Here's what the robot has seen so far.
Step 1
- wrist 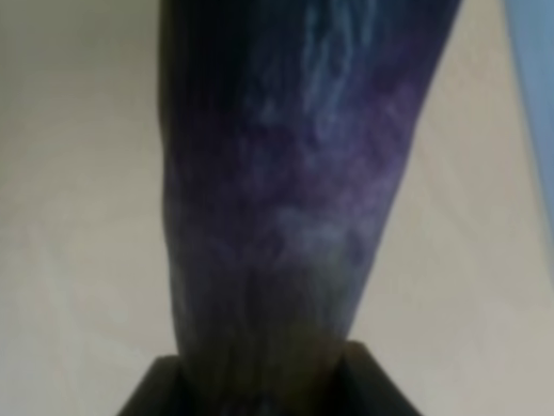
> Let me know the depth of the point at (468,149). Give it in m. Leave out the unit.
0.43
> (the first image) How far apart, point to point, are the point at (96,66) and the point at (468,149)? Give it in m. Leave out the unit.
0.24
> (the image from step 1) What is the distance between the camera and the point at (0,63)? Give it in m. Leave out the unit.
0.30
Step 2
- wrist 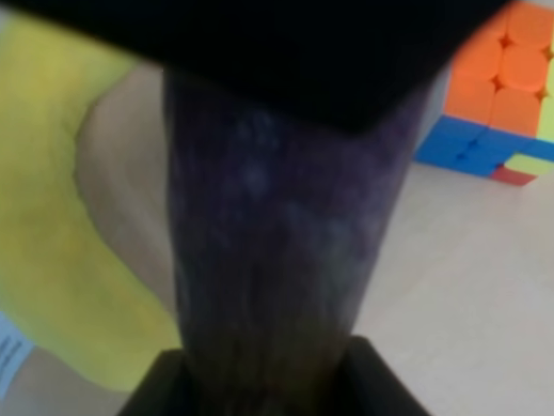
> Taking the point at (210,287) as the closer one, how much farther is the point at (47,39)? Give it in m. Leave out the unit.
0.17
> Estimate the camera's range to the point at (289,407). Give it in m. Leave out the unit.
0.10
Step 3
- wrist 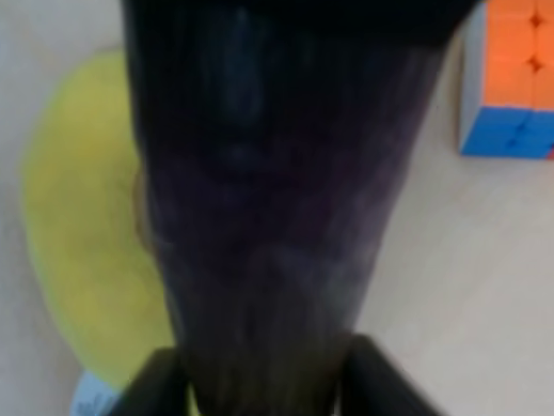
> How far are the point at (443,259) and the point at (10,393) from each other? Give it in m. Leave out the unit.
0.19
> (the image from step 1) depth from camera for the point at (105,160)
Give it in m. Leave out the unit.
0.31
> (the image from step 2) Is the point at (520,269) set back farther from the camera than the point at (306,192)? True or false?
true
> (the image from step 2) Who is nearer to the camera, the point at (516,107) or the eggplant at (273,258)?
eggplant at (273,258)
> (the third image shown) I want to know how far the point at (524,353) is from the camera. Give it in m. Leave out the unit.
0.27
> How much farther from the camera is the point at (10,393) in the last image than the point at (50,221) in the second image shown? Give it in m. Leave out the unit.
0.04
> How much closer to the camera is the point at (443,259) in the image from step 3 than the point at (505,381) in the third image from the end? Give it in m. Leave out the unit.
0.15
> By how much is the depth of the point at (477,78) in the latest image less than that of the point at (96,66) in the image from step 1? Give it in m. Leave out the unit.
0.07
